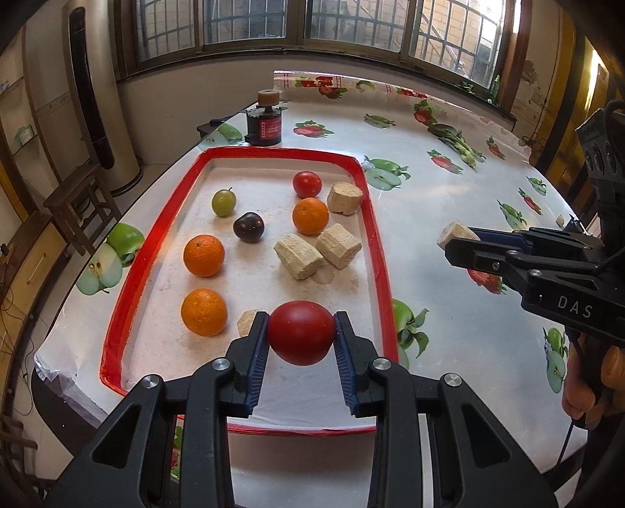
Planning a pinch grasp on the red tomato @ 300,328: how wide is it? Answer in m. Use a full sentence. The true width of the red tomato @ 300,328 is 0.030 metres.
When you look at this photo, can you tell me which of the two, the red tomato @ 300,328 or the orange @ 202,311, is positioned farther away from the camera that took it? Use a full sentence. Given the red tomato @ 300,328 and the orange @ 202,311, the farther one from the lens is the orange.
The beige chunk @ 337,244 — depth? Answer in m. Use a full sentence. The camera is separated from the beige chunk @ 337,244 by 0.198 metres.
